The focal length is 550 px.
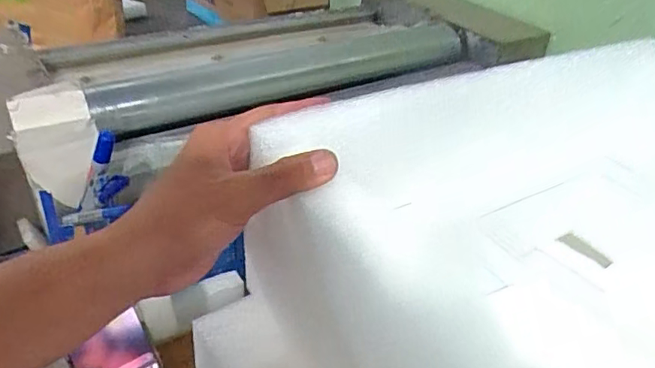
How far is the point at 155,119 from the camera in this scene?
654 mm

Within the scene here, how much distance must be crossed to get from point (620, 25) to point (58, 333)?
0.852 m

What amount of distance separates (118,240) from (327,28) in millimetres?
786

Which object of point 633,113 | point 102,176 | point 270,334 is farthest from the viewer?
point 102,176

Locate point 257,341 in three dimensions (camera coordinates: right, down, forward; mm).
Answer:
(-48, 107, 374)

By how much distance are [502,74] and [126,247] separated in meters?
0.298

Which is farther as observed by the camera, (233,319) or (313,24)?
(313,24)

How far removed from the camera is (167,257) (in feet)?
0.975

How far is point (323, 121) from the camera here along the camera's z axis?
1.124 ft

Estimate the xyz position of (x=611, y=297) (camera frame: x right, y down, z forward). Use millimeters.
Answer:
(225, 89, 437)

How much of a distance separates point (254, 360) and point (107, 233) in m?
0.130

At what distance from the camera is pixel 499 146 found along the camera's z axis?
44.1 cm

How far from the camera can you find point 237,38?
3.033 ft

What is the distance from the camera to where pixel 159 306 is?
654mm

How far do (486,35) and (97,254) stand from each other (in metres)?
0.743

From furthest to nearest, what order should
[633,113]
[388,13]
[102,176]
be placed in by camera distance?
[388,13] > [102,176] > [633,113]

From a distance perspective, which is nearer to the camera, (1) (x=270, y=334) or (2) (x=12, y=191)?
(1) (x=270, y=334)

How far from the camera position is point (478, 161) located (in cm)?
43.5

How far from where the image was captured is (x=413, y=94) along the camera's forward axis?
15.08 inches

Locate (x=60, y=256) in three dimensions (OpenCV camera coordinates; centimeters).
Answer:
(-14.2, 3.9, 29.4)

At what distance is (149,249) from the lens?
0.295 metres

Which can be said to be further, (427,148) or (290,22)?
(290,22)

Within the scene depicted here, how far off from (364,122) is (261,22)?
624 millimetres
